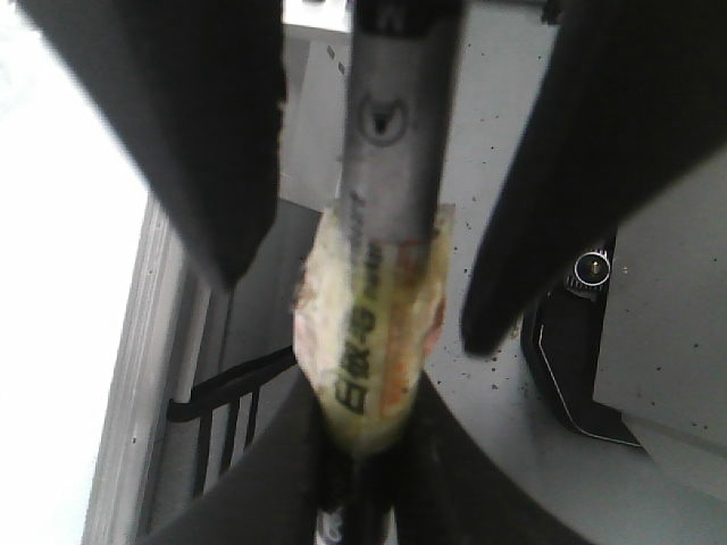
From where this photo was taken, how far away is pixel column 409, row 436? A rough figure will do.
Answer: ~9 centimeters
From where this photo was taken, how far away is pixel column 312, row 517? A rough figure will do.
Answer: ~7 centimeters
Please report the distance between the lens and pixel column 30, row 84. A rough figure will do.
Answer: ~19 centimeters
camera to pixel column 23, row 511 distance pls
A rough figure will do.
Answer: ~21 centimeters
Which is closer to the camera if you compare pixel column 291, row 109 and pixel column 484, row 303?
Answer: pixel column 484, row 303
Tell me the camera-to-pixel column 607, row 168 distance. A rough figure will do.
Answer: ~5 centimeters
